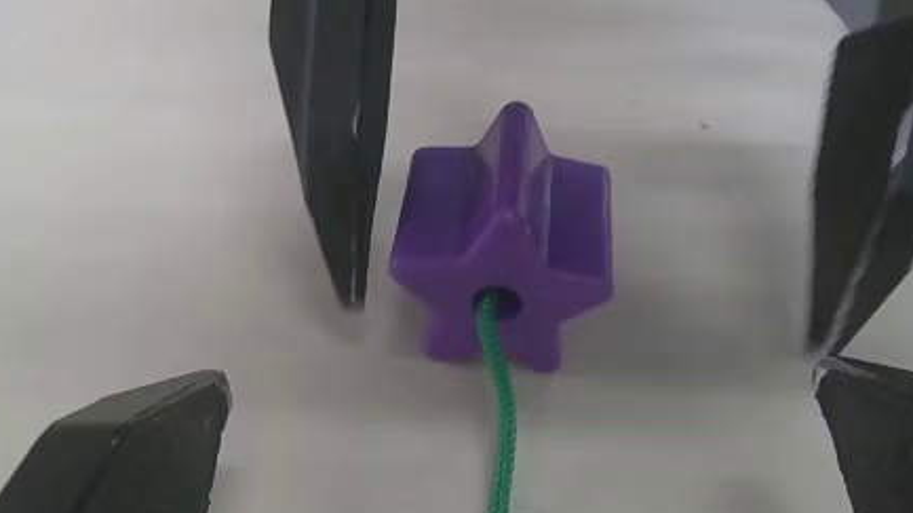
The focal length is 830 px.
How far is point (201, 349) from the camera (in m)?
0.131
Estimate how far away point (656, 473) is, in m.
0.121
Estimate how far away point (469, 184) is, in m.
0.121
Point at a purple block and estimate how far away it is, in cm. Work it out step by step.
Position in the image: (502, 262)
Edges: (399, 222), (611, 246)
Apparent size = √((611 − 399)² + (246 − 222)²) = 213 px
True size ≈ 3.1 cm
Distance = focal length × true size / apparent size = 830 × 3.1 / 213 = 12.1 cm
